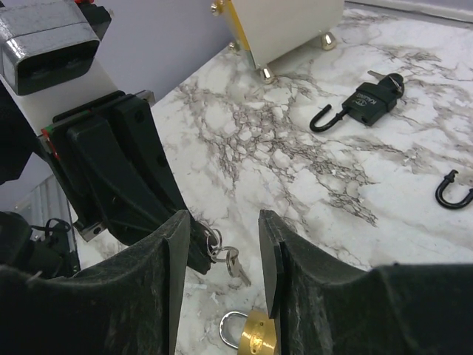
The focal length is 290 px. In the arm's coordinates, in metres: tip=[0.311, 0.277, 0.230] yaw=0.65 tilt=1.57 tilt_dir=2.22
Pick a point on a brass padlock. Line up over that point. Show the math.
Brass padlock: pixel (259, 340)
Going straight down, the gripper lands at: (311, 316)
Error right in the picture: about -0.054 m
Error up in the picture: about -0.021 m
Picture right, in the arm's axes = (cos(yaw), sin(yaw)) = (cos(0.65), sin(0.65)) = (0.796, 0.605)
Picture up, in the arm's axes = (-sin(yaw), cos(yaw)) = (-0.605, 0.796)
Move = error right * picture right + error up * picture up = -0.054 * (0.796, 0.605) + (-0.021) * (-0.605, 0.796) = (-0.030, -0.049) m
New position = tip + move = (0.311, 0.277) + (-0.030, -0.049) = (0.281, 0.228) m
Distance to move = sqrt((-0.030)^2 + (-0.049)^2) = 0.057 m
Lined up already (within 0.02 m)? 0.057 >= 0.02, so no
